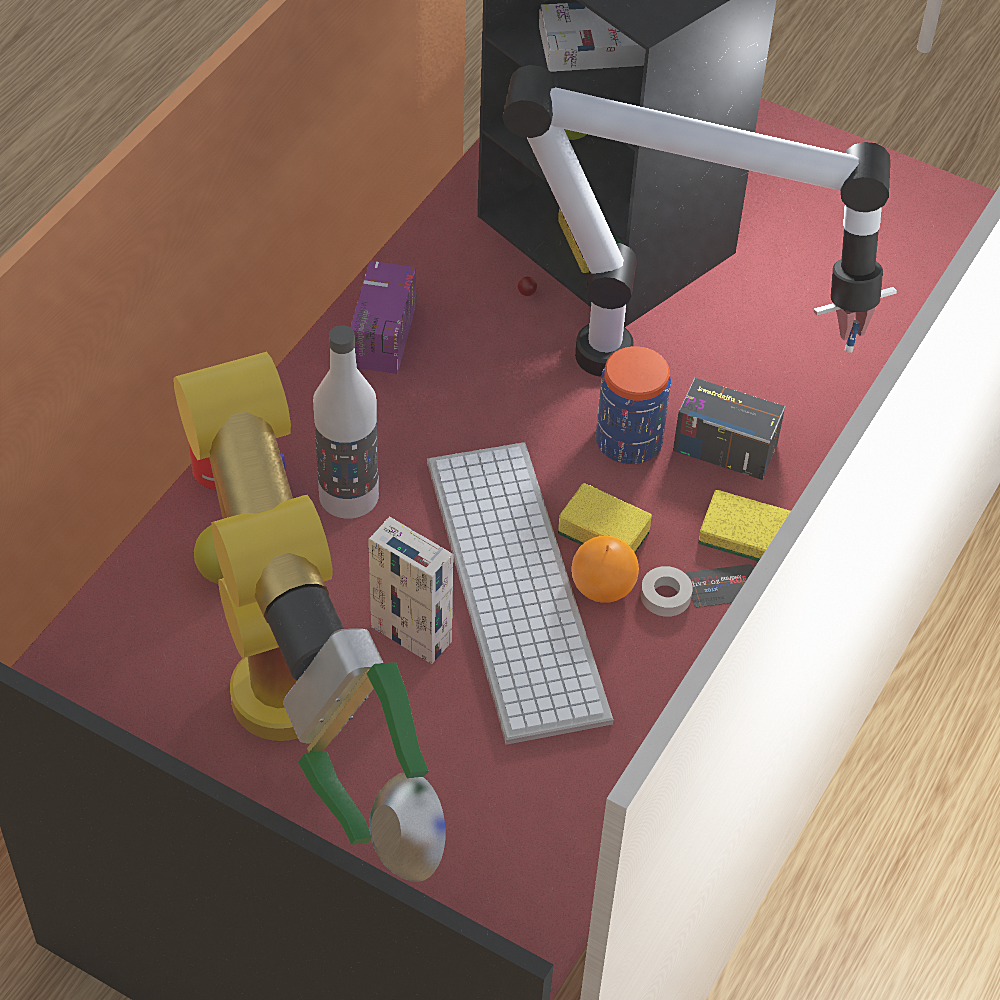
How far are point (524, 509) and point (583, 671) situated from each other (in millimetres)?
255

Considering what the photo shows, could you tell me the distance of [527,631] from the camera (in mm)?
2595

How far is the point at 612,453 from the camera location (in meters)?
2.766

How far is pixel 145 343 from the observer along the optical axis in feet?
9.724

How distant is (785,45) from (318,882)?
7.986ft

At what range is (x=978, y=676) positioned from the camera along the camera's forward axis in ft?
10.890

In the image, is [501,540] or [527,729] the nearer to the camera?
[527,729]

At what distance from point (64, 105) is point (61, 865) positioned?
183.0 cm

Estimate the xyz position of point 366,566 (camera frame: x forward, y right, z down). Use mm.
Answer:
(2666, -166, 83)

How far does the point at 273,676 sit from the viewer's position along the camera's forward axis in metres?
2.441

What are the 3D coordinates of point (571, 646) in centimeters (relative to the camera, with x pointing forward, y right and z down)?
(258.0, 8.6, 17.6)

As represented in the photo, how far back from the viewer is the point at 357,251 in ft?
11.372

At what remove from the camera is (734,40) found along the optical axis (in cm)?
266.2

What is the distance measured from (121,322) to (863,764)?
1.274 meters

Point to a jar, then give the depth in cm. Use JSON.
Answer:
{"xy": [633, 405], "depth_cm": 268.2}

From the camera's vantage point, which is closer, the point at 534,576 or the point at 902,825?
the point at 534,576

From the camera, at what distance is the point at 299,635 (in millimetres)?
2111

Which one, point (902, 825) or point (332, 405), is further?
point (902, 825)

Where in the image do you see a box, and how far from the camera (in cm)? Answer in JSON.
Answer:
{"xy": [728, 428], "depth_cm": 272.0}
